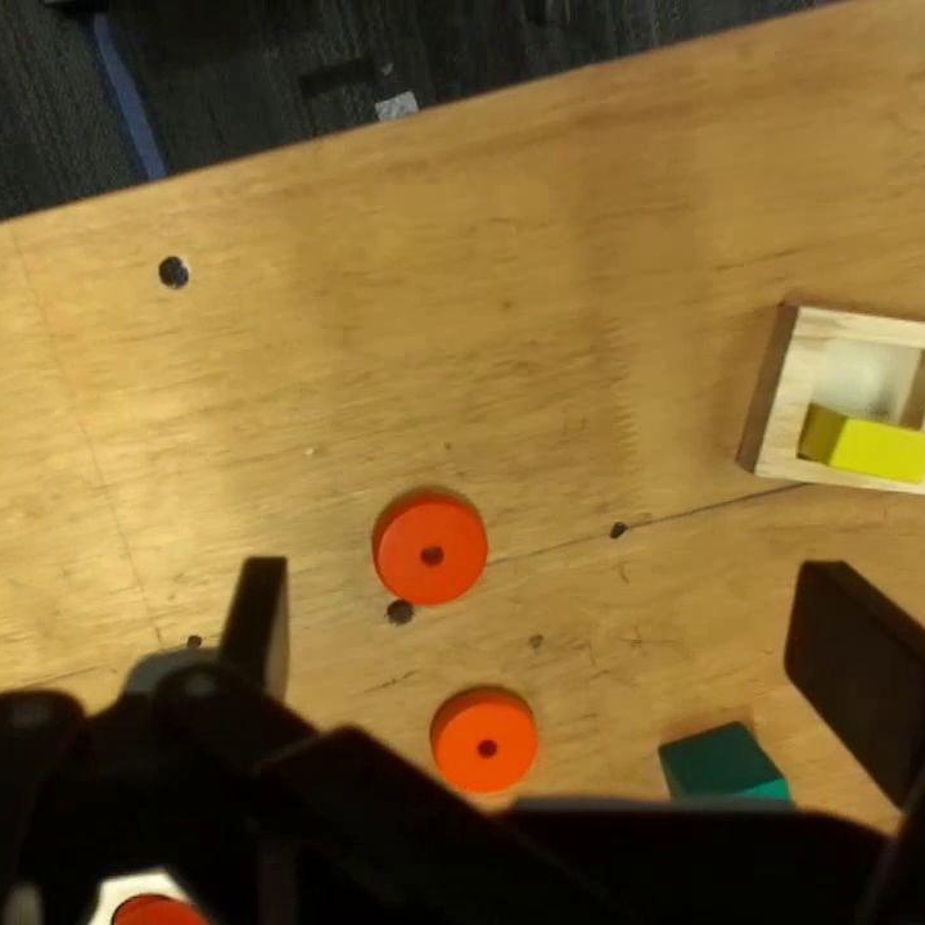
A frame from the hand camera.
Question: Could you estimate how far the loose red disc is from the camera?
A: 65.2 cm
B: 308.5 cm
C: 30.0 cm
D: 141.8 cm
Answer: C

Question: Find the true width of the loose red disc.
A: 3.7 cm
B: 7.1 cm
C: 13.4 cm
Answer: A

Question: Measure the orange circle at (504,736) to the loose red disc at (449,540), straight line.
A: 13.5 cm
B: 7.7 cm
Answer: B

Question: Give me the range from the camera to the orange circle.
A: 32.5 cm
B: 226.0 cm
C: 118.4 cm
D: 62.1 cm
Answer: A

